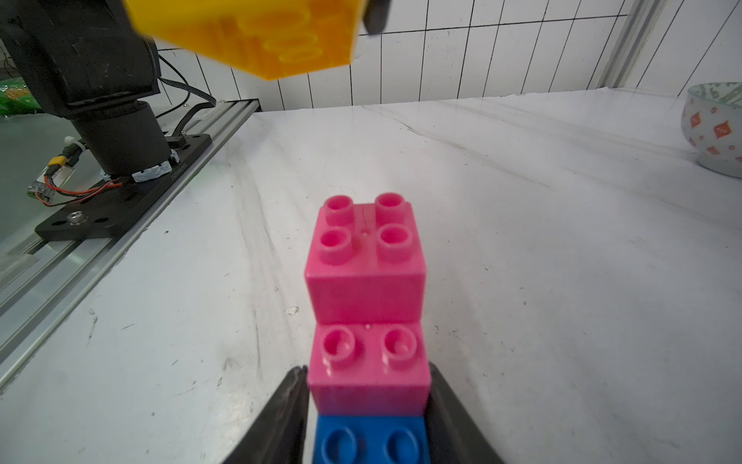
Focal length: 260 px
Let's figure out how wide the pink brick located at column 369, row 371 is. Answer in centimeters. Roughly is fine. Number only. 3
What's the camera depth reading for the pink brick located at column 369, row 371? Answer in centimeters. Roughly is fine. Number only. 7
